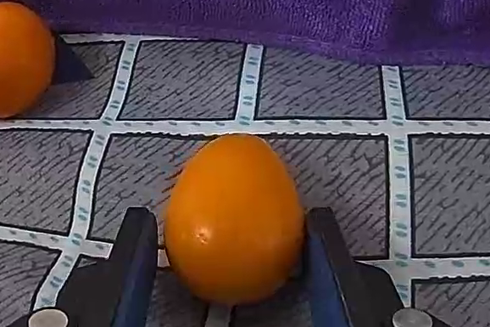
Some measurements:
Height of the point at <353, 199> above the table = 0 millimeters
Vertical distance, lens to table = 119 millimeters
